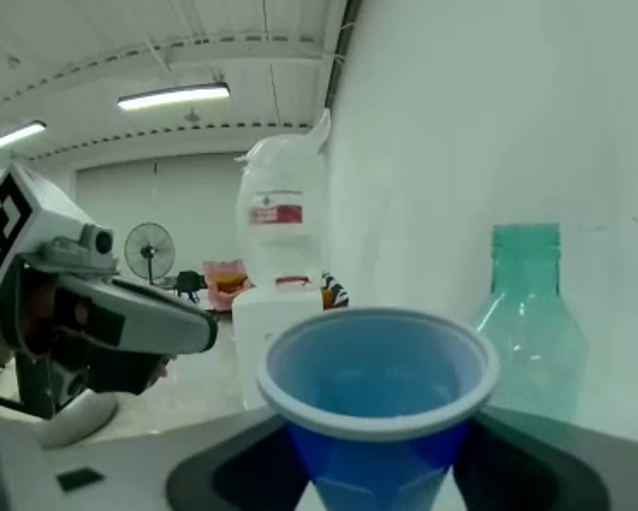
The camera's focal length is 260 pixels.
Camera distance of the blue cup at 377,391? 109mm.
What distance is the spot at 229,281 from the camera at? 3652mm.
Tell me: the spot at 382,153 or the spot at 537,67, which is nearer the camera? The spot at 537,67.
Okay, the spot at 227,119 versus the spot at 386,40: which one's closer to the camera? The spot at 386,40.
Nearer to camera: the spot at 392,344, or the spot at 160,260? The spot at 392,344.
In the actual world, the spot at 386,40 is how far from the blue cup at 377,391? 1323mm.
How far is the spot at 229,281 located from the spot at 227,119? 2368mm.
